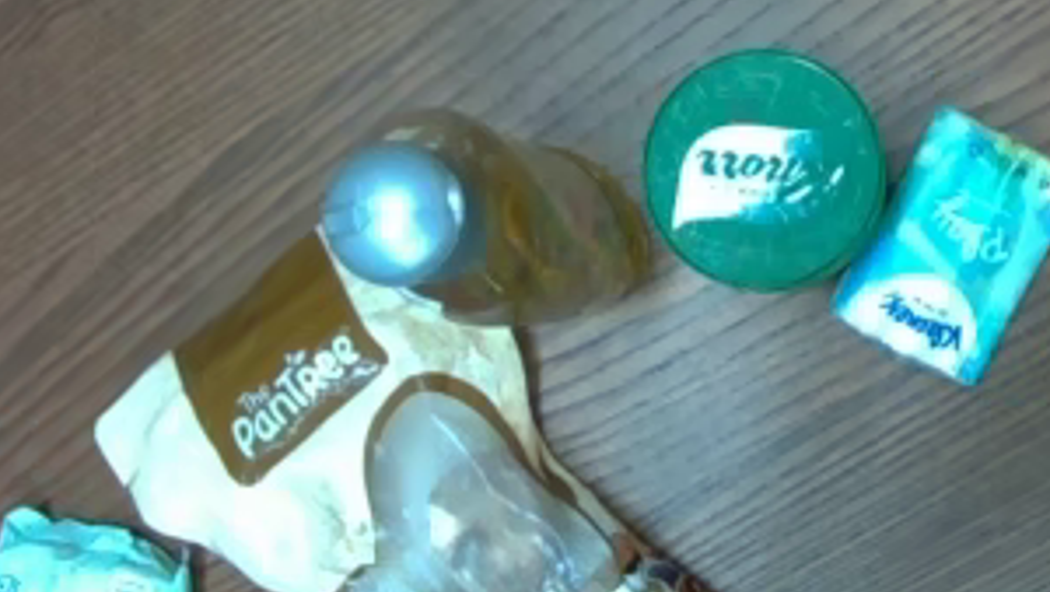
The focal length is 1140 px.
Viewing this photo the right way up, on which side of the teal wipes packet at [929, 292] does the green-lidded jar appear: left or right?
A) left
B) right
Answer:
A
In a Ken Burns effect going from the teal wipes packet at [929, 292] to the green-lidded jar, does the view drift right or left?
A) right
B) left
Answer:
B
